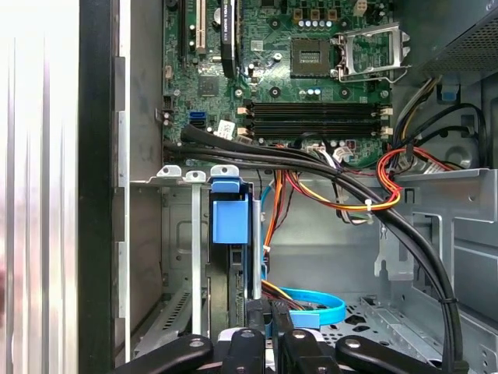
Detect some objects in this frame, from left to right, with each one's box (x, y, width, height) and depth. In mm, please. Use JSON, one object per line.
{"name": "green motherboard", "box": [163, 0, 228, 166], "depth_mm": 333}
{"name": "black cable bundle", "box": [166, 125, 302, 249], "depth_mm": 262}
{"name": "blue plastic latch", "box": [211, 178, 29, 15], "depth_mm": 185}
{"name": "blue plastic latch", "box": [212, 194, 38, 50], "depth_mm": 190}
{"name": "red and yellow wire", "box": [284, 147, 170, 65], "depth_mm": 271}
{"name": "metal CPU socket bracket", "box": [331, 23, 79, 61], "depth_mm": 328}
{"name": "black cable bundle", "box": [393, 103, 99, 65], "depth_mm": 328}
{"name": "blue plastic latch", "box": [442, 92, 15, 10], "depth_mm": 342}

